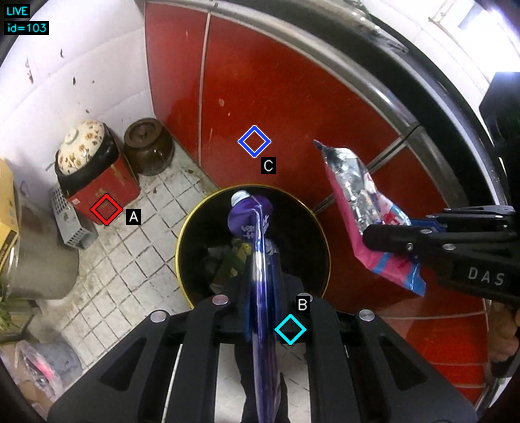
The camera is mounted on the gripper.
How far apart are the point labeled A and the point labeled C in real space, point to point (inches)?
25.4 inches.

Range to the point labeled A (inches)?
24.1 inches.

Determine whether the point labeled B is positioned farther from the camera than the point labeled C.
No.

